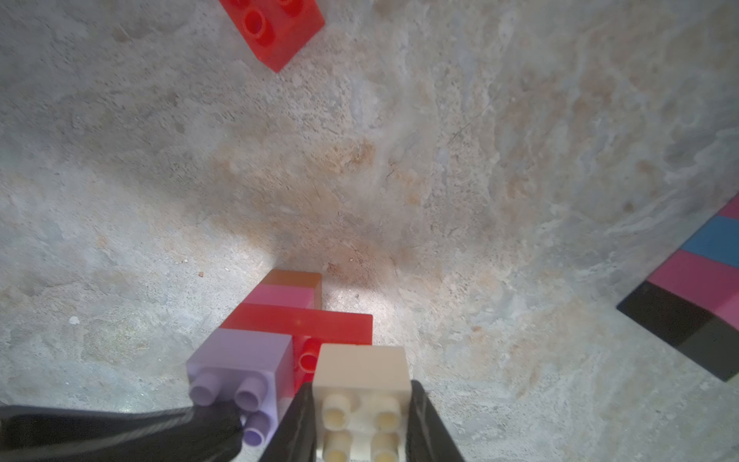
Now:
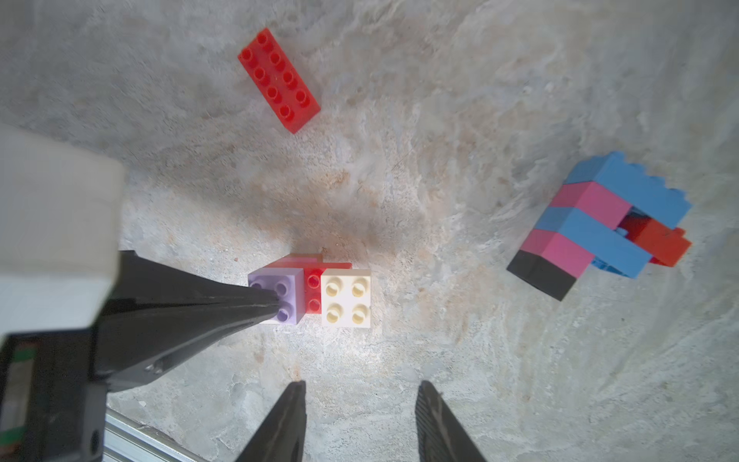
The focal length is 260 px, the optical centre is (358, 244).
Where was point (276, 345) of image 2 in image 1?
hidden
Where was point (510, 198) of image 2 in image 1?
[652, 199]
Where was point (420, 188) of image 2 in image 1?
[495, 176]
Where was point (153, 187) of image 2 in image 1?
[60, 162]
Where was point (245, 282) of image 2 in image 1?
[217, 305]
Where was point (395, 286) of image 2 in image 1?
[437, 322]
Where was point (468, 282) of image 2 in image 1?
[550, 322]
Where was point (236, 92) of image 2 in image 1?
out of view
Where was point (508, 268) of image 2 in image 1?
[619, 306]
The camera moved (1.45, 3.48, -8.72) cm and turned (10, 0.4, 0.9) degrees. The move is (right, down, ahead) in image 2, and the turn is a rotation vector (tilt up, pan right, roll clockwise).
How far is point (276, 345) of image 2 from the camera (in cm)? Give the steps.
Same point in image 1: hidden, so can't triangulate
Depth ≈ 25.7 cm
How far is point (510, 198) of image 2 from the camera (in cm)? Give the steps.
Same point in image 1: (652, 199)
Lens distortion: small
Without the rotation = (652, 199) rotated by (-10, -0.4, -0.9) degrees = (643, 241)
Shift in x = 643 − 510 = 133 px
Pixels from centre = 643 − 358 = 285 px
Depth = (focal length × move right − pixels from centre × move ahead) ÷ shift = (260 × 1.45 − 285 × (-8.72)) ÷ 133 = (377 − (-2485.2)) ÷ 133 = 2862.2 ÷ 133 = 21.5 cm
